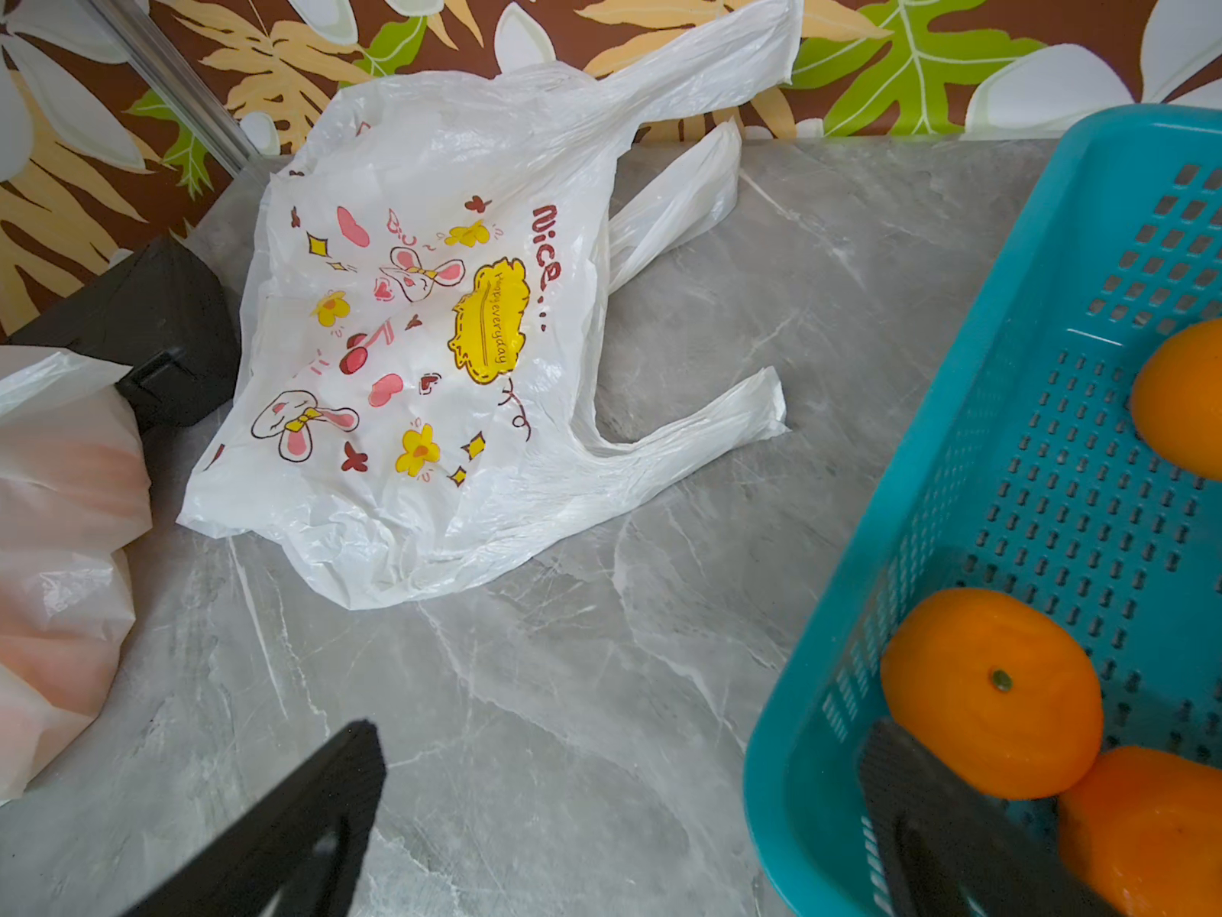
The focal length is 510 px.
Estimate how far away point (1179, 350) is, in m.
0.243
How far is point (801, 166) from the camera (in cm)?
42.4
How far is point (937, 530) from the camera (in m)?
0.246
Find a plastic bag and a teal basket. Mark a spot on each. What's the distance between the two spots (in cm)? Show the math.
Plastic bag: at (410, 450), depth ≈ 37.8 cm
Teal basket: at (1189, 212), depth ≈ 24.6 cm
Gap in the image plane ≈ 43.9 cm
Depth gap = 37.8 - 24.6 = 13.2 cm
Distance = sqrt(gap in the image plane^2 + depth gap^2) = sqrt(43.9^2 + 13.2^2) = 45.8 cm
